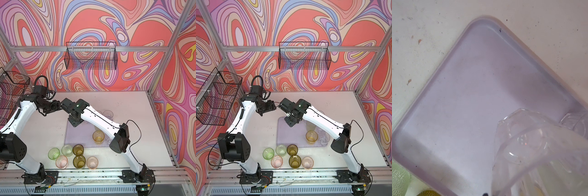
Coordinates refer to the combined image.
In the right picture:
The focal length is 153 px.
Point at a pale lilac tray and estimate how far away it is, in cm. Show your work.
Position in the image: (471, 110)
Edge pixels: (422, 181), (539, 58)
Apparent span = √((539 - 422)² + (181 - 58)²) = 170 px
Actual span ≈ 28.3 cm
Depth = focal length × actual span / apparent span = 153 × 28.3 / 170 = 25.5 cm
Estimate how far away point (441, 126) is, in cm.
26.2
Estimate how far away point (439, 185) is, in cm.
27.2
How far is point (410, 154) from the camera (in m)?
0.26
